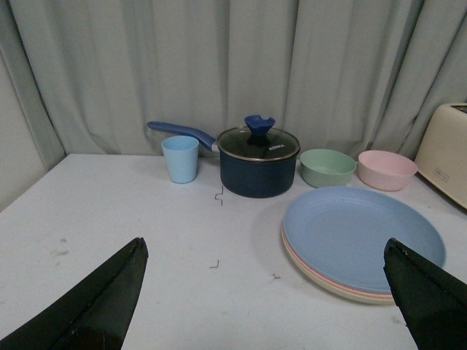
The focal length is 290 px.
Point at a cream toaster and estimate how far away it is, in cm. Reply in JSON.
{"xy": [441, 156], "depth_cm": 59.8}
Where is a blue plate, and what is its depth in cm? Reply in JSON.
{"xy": [338, 227], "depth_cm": 48.9}
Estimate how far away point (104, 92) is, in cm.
62.1
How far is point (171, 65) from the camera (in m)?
0.581
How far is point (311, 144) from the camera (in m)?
0.693
